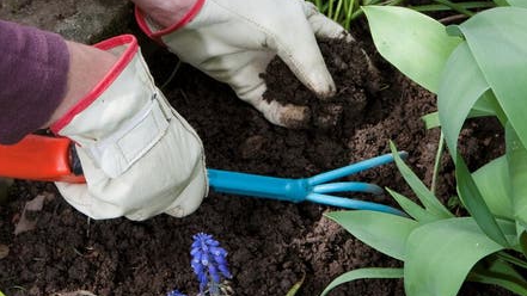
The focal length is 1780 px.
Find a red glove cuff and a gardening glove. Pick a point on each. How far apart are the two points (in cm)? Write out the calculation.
Red glove cuff: pixel (195, 6), depth ≈ 138.7 cm
Gardening glove: pixel (249, 38), depth ≈ 140.2 cm
Difference across the image ≈ 4.9 cm
Depth difference = 140.2 - 138.7 = 1.5 cm
Straight-line distance = sqrt(difference across the image^2 + depth difference^2) = sqrt(4.9^2 + 1.5^2) = 5.1 cm
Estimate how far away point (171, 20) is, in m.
1.410
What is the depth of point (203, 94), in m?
1.471
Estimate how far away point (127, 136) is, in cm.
129.2
